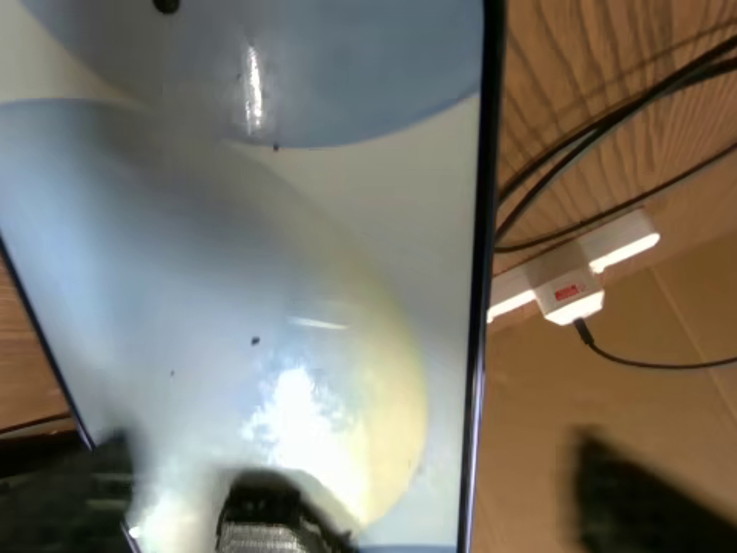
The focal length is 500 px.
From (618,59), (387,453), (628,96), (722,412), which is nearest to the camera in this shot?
(387,453)

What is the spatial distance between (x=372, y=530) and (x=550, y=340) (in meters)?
0.763

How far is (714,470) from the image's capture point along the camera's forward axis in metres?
0.681

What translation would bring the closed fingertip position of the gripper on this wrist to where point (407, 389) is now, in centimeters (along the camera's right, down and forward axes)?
(0.8, -1.7, -1.8)

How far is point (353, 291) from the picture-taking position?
7.0 centimetres

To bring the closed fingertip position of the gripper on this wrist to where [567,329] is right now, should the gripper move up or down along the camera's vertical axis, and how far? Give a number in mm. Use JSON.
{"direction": "down", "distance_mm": 50}

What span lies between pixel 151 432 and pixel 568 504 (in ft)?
2.648

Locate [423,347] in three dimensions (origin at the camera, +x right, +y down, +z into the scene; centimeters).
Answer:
(0.8, 1.0, 7.3)

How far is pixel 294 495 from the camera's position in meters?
0.093

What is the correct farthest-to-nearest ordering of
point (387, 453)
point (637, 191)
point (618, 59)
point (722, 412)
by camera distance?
1. point (722, 412)
2. point (637, 191)
3. point (618, 59)
4. point (387, 453)

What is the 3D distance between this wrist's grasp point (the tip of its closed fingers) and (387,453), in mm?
13

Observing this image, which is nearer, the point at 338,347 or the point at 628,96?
the point at 338,347

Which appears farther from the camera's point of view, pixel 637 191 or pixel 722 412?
pixel 722 412

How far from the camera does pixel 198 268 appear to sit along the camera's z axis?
7.2 cm

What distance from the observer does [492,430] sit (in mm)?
815

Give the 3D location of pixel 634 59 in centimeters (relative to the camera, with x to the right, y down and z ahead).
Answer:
(10.0, -8.2, 18.8)

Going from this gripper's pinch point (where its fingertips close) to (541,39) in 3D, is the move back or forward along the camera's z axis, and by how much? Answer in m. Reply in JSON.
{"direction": "forward", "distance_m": 0.062}

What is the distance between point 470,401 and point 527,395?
0.778 meters

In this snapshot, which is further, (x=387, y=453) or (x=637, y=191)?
(x=637, y=191)

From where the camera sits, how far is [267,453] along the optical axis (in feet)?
0.290

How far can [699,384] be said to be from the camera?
2.306 feet

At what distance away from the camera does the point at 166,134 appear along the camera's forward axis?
2.49 inches

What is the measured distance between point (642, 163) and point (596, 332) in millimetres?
527

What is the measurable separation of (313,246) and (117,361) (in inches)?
1.71

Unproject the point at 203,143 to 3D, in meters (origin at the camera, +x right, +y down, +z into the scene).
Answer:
(-0.021, -0.017, 0.063)

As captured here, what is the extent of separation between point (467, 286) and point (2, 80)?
6.7cm

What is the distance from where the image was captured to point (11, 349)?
0.751 feet
